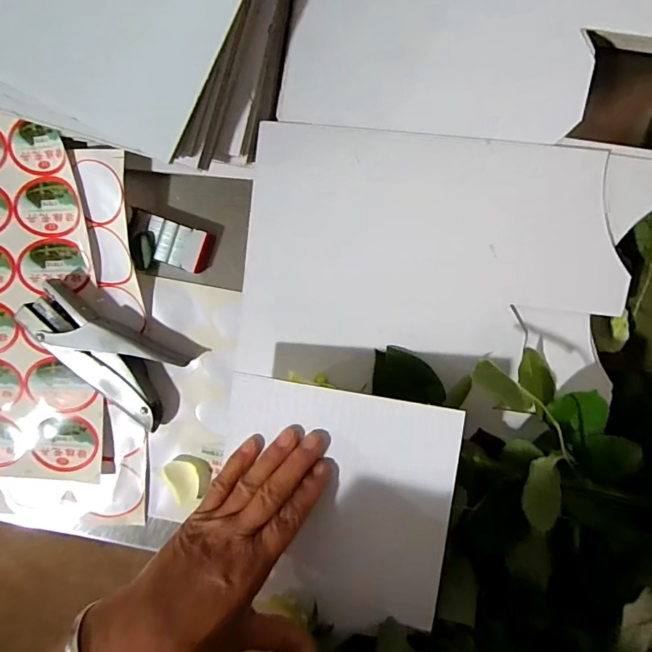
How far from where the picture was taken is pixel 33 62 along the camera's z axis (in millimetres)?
264

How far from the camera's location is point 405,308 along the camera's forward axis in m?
0.335

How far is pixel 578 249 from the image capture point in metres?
0.325

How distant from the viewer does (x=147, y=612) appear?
0.246 metres

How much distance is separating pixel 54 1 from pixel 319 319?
0.917 ft

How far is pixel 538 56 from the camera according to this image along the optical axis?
0.312 metres

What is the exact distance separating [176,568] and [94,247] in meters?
0.261

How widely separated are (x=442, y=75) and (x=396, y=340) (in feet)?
0.642

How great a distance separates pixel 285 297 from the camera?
0.332m

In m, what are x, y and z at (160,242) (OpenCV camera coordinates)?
(-0.140, -0.070, 0.352)

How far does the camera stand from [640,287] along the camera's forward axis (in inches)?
13.87

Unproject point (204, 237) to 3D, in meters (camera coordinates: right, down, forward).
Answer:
(-0.103, -0.074, 0.352)

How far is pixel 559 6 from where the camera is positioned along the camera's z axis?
307 millimetres

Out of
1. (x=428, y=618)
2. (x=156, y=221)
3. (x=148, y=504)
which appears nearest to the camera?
(x=428, y=618)

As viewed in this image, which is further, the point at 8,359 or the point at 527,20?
the point at 8,359

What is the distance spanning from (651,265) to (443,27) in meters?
0.237

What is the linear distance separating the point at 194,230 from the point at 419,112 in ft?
0.645

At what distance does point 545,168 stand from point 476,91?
75 millimetres

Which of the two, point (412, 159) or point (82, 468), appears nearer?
point (412, 159)

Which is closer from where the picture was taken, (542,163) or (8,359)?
(542,163)

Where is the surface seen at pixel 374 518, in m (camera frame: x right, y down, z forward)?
(0.032, 0.132, 0.306)

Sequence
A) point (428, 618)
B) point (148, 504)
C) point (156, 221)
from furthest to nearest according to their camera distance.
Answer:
point (148, 504) > point (156, 221) > point (428, 618)

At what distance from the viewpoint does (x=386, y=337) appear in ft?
1.102
